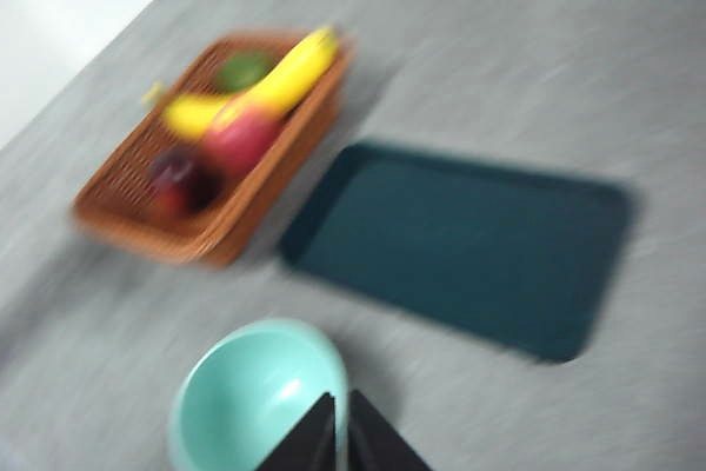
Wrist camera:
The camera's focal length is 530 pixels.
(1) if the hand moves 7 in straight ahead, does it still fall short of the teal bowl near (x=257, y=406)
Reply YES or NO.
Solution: YES
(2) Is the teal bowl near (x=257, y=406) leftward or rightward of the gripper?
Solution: Left
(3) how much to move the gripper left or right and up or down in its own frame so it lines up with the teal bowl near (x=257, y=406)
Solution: 2.4 in left and 6.4 in down
